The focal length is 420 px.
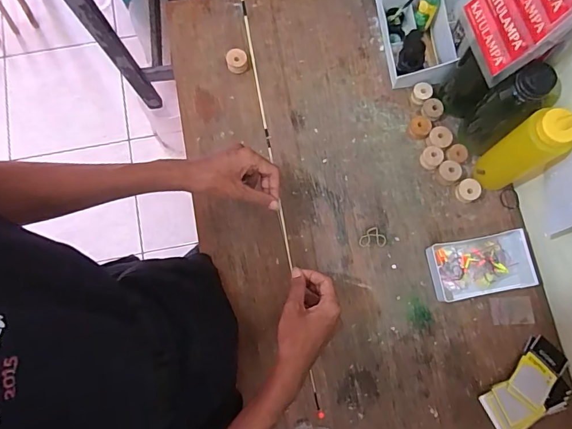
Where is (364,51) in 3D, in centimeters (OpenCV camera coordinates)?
(13.1, -27.1, 69.6)

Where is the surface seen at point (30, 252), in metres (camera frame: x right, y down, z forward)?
(-0.194, 0.029, 0.334)

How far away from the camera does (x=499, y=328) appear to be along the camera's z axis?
1.948ft

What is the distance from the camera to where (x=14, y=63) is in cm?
154.6

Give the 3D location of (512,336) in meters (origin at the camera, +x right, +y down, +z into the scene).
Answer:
(0.328, 0.176, 0.590)

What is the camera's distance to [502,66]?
489 millimetres

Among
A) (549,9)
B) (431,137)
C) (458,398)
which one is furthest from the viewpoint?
(431,137)

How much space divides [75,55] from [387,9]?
1244 millimetres

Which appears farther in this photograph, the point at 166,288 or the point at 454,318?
the point at 454,318

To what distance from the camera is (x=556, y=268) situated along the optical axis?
584mm

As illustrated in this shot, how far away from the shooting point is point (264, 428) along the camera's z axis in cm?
42.9

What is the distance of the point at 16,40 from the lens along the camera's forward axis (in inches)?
61.21

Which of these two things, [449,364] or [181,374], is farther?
[449,364]

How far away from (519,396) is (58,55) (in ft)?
5.53

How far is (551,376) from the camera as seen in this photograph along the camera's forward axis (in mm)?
561

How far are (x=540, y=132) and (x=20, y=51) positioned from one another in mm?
1713

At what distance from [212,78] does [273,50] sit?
0.11 meters

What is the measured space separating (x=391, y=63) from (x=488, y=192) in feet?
0.85

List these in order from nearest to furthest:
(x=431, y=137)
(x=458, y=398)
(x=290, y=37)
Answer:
1. (x=458, y=398)
2. (x=431, y=137)
3. (x=290, y=37)

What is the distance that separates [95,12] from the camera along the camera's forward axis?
2.914ft

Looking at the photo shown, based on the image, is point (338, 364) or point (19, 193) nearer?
point (19, 193)

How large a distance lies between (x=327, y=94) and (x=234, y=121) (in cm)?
15.7

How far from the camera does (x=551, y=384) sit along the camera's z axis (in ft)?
1.82
